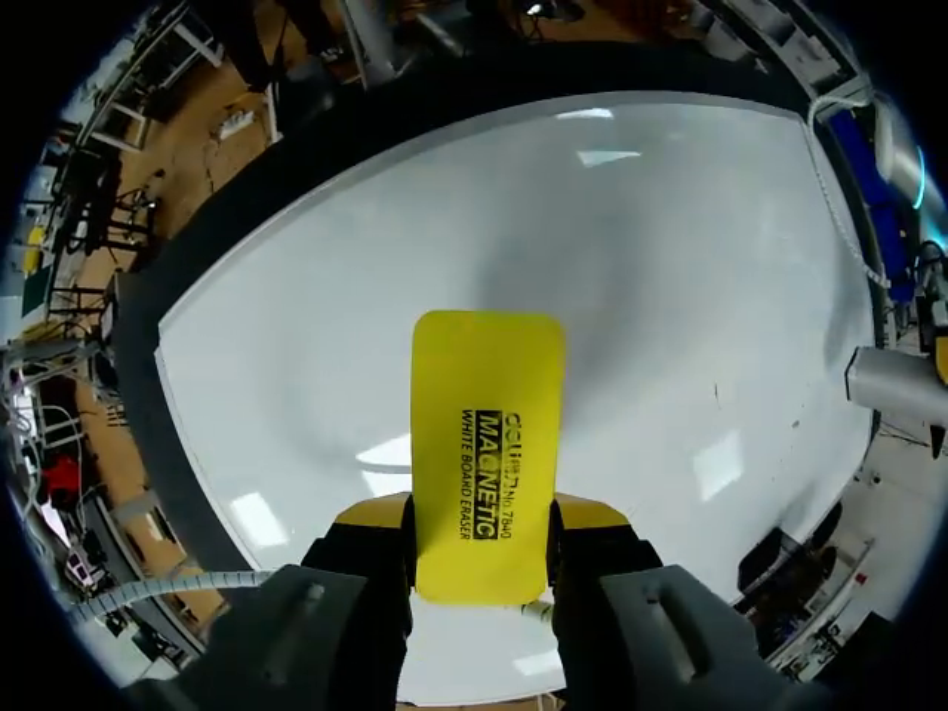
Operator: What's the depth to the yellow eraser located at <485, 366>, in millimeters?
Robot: Roughly 89 millimeters from the viewpoint.
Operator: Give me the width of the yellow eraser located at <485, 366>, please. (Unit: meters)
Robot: Close to 0.043 meters.
